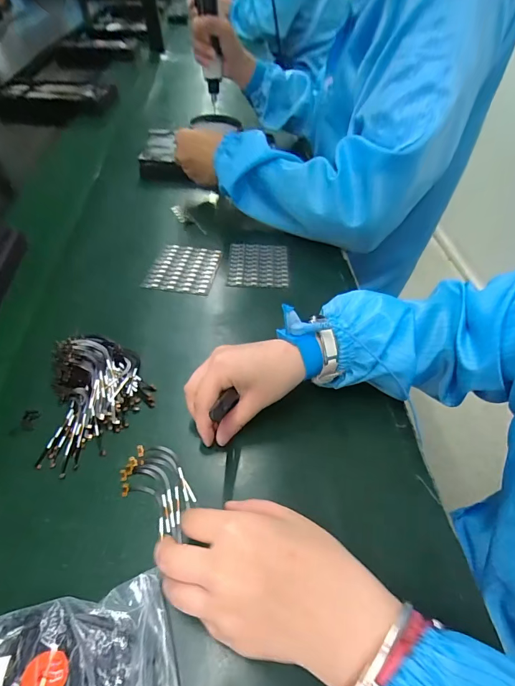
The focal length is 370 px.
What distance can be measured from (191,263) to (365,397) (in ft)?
0.969

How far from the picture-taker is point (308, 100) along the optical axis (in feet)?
2.490

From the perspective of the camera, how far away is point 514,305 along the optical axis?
0.289 metres

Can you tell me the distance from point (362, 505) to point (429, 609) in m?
0.084

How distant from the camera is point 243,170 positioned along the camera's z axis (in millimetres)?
525

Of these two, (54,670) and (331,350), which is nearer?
(54,670)

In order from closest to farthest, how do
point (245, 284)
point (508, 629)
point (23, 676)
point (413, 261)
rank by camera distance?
1. point (23, 676)
2. point (508, 629)
3. point (245, 284)
4. point (413, 261)

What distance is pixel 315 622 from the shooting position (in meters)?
0.152

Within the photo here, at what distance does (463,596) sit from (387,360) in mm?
185

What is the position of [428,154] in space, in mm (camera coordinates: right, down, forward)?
(203, -211, 461)

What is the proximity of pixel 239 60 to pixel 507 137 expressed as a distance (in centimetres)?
55.6

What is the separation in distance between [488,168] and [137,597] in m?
1.057

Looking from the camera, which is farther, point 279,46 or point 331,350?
point 279,46

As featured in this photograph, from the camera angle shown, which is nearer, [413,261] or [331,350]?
[331,350]

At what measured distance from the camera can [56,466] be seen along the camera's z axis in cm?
29.9

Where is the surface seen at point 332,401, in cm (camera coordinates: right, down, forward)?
(7.3, 6.1, 34.3)

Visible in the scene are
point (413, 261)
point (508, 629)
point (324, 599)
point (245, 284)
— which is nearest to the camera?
point (324, 599)

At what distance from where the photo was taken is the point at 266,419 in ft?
1.069

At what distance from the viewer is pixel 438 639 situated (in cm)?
14.5

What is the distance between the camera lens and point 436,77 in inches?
16.69

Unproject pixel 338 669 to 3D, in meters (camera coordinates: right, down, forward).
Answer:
(0.037, 0.151, 0.144)

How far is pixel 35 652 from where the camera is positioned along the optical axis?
0.197 m

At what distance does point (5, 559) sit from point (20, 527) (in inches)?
0.92
